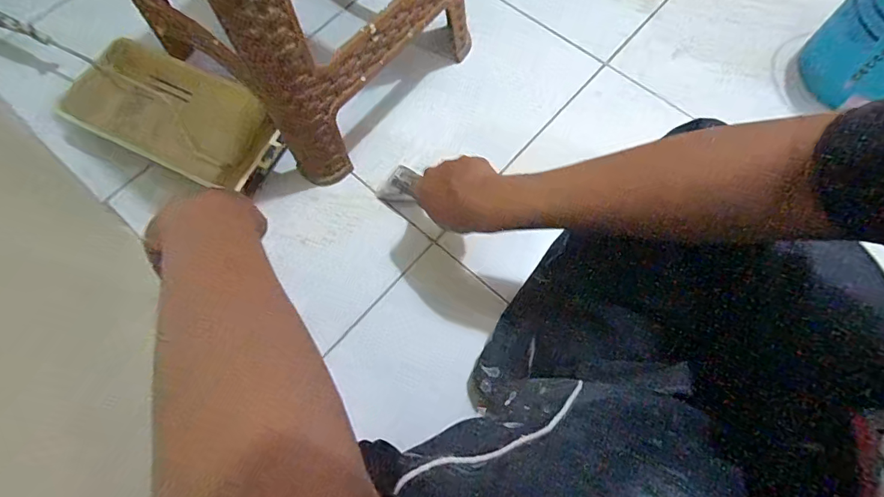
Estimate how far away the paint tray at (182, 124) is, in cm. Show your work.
Endpoints: (81, 72), (273, 164)
Actual span ≈ 31.1 cm
Span in the image = √((273 − 81)² + (164 − 72)²) = 213 px
Focal length ≈ 450 px
Distance = focal length × actual span / span in the image = 450 × 31.1 / 213 = 65.7 cm
